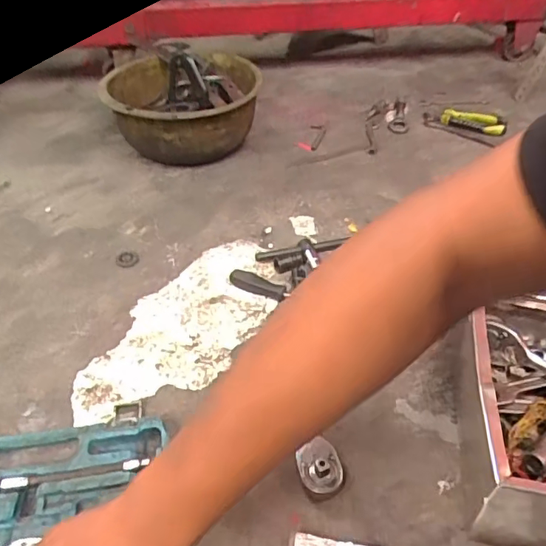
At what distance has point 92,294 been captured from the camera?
0.736m

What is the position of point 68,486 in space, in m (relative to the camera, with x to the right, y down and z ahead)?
(-0.200, 0.209, 0.503)

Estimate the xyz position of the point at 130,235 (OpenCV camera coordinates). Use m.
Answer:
(-0.230, -0.061, 0.830)

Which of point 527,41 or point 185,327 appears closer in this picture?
point 185,327

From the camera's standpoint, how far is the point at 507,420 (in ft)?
1.798

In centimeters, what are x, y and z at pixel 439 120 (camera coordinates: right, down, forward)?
(37.2, -34.0, 114.8)

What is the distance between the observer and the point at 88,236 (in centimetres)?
83.7

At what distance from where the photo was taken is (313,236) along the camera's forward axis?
32.65 inches

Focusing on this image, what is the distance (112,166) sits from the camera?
984 mm

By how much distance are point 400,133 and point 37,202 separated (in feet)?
2.387

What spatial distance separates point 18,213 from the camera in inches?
34.48

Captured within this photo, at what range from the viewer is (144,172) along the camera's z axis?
97.3 cm

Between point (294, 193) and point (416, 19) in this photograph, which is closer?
point (294, 193)

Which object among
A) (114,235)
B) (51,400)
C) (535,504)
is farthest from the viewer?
(114,235)

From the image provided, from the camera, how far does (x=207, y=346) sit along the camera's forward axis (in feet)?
2.193

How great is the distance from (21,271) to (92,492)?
40.1 cm

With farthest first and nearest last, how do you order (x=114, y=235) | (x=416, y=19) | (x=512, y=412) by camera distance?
(x=416, y=19) → (x=114, y=235) → (x=512, y=412)

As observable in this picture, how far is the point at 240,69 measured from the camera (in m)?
1.032

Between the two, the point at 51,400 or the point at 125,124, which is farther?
the point at 125,124

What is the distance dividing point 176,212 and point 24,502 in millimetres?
487

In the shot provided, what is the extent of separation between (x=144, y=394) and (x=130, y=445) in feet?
0.273

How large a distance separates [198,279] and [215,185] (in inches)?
9.00

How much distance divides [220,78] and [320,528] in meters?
0.824
